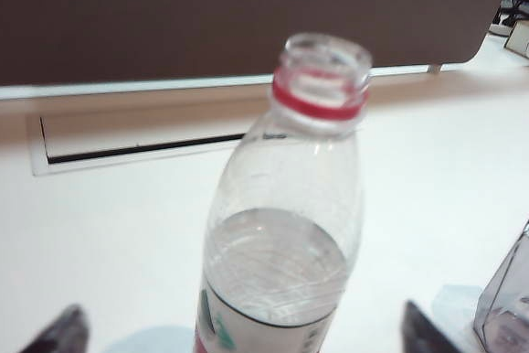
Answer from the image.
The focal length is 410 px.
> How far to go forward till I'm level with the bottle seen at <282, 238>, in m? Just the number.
0.050
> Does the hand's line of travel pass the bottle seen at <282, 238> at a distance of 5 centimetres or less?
yes
